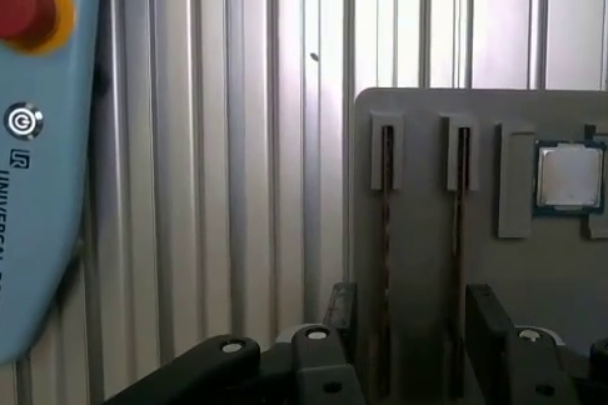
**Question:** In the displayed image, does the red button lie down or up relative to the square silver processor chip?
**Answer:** up

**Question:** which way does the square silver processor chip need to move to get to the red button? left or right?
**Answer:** left

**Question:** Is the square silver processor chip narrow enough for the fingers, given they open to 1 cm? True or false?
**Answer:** false

